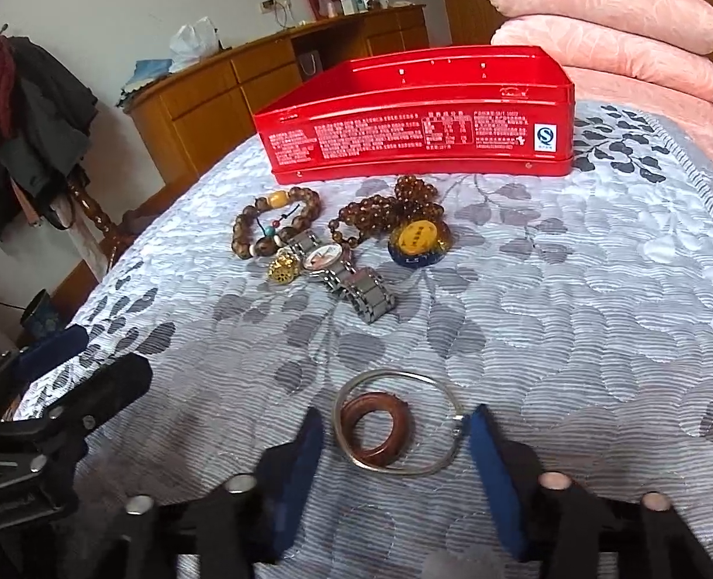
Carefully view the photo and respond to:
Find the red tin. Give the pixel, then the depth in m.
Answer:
(420, 116), 0.222 m

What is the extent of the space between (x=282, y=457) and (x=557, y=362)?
10.6cm

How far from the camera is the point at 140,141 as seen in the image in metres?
1.554

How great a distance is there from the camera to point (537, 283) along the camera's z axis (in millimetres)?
154

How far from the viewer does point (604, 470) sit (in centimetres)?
8.7

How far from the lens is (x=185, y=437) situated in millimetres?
144

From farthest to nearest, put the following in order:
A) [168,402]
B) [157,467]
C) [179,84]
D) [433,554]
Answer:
[179,84], [168,402], [157,467], [433,554]

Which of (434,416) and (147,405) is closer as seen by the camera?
(434,416)

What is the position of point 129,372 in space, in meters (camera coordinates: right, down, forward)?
(-0.092, 0.030, 0.121)

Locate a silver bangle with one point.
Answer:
[453, 406]

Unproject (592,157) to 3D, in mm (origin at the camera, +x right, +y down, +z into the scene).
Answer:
(182, -110, 226)

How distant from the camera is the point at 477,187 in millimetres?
227

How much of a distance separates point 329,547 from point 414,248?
0.473 feet

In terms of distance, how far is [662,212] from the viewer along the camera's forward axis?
0.538 feet

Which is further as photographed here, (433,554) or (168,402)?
(168,402)

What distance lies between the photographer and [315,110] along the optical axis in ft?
0.795

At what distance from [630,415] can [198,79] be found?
174.6cm

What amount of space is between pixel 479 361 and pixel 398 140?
17.4 centimetres

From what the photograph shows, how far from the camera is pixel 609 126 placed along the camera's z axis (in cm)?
26.7
